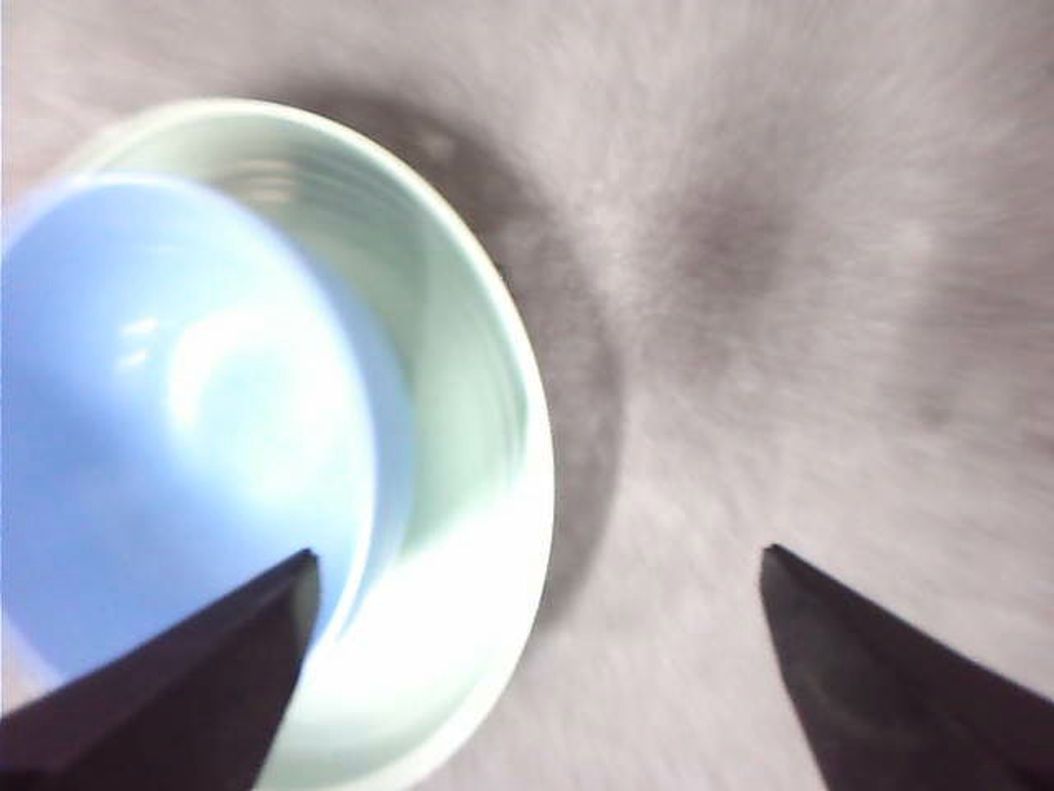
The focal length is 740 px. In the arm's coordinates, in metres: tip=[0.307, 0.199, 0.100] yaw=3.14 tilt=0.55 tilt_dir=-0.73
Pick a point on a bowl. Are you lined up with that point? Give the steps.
Bowl: at (389, 699)
Spot straight below the gripper: (658, 508)
Gap right in the picture ~ -0.071 m
Gap up in the picture ~ -0.056 m
Picture right, in the arm's axes = (cos(yaw), sin(yaw)) = (cos(3.14), sin(3.14)) = (-1.000, 0.002)
Picture up, in the arm's axes = (-sin(yaw), cos(yaw)) = (-0.002, -1.000)
Move = gap right * picture right + gap up * picture up = -0.071 * (-1.000, 0.002) + (-0.056) * (-0.002, -1.000) = (0.071, 0.056) m
Goal = tip + move = (0.307, 0.199) + (0.071, 0.056) = (0.378, 0.255) m
Distance to move = sqrt(0.071**2 + 0.056**2) = 0.090 m
Lined up (within 0.02 m)? 0.090 >= 0.02, so no
